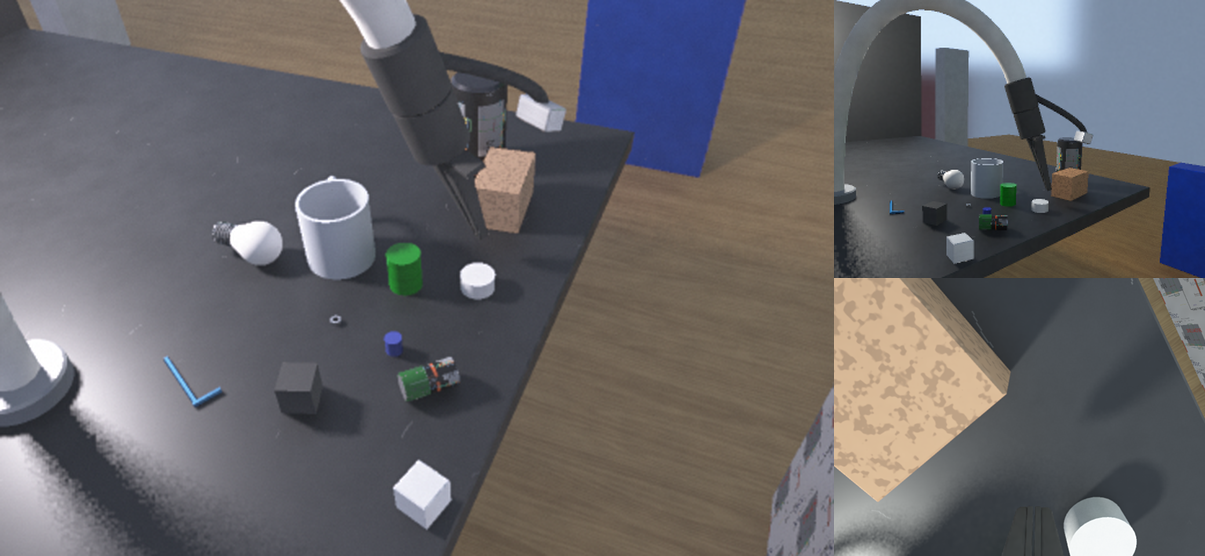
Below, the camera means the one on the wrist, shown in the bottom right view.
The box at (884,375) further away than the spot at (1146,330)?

No

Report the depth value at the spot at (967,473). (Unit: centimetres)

Its depth is about 14.7 cm.

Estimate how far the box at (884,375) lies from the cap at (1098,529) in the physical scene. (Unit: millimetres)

Roughly 118 mm.

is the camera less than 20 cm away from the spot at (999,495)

Yes

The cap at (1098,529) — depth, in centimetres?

The camera is 13.6 cm from the cap at (1098,529).

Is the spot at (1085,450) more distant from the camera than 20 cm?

No

